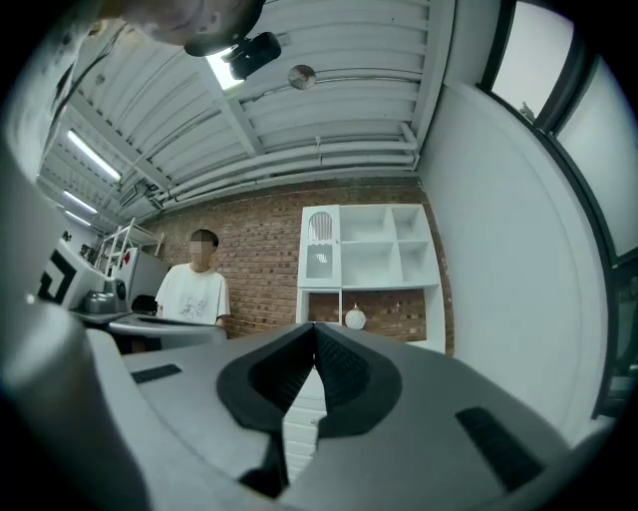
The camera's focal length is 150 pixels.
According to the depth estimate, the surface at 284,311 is 1274 mm from the camera.
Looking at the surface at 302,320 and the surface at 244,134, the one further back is the surface at 244,134.
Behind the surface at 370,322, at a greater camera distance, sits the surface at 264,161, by 278 mm.
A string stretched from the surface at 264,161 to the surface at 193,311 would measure 1493 mm.
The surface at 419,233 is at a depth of 1098 mm.
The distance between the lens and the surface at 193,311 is 772 mm.
